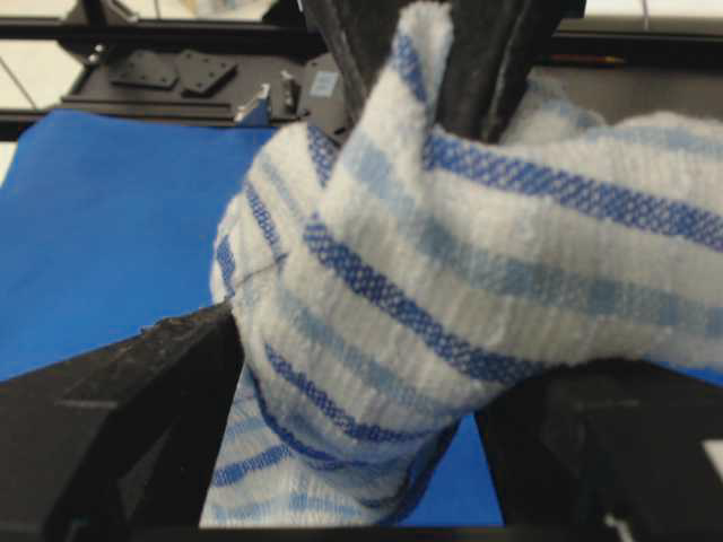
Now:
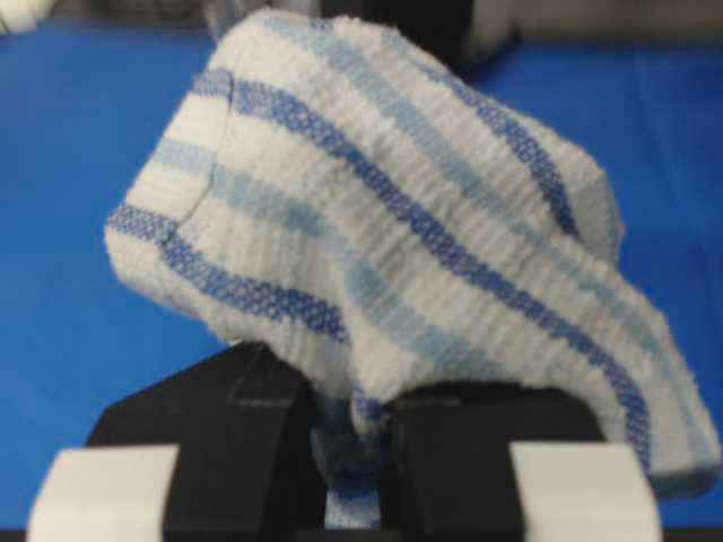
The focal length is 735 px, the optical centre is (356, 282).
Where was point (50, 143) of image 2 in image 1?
[82, 246]
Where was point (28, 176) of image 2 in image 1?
[59, 278]
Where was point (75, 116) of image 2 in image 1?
[108, 220]
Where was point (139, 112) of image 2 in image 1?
[172, 217]
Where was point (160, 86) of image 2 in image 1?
[194, 192]
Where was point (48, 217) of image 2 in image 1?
[75, 320]
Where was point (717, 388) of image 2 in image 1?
out of view
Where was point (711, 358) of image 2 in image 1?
out of view
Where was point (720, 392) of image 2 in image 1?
out of view
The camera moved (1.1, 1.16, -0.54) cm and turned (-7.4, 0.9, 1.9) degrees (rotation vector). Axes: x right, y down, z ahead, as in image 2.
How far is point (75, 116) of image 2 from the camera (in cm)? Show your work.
Same point in image 1: (108, 220)
Lens distortion: small
Without the rotation = (108, 220) rotated by (7.4, -0.9, -1.9) degrees = (87, 131)
Disparity in y = 131 - 116 = 15 px
Pixels from centre = 131 - 282 = -151 px
Depth = (focal length * move down - pixels from centre * move ahead) / disparity = (735 * 1.16 - (-151) * (-0.54)) / 15 = (852.6 - 81.54) / 15 = 771.06 / 15 = 51.4 cm
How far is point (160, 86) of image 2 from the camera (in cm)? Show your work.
Same point in image 1: (194, 192)
Lens distortion: small
Without the rotation = (194, 192) rotated by (7.4, -0.9, -1.9) degrees = (173, 99)
Disparity in x = 173 - 160 = 13 px
Pixels from centre = 173 - 356 = -183 px
Depth = (focal length * move right - pixels from centre * move ahead) / disparity = (735 * 1.1 - (-183) * (-0.54)) / 13 = (808.5 - 98.82) / 13 = 709.68 / 13 = 54.6 cm
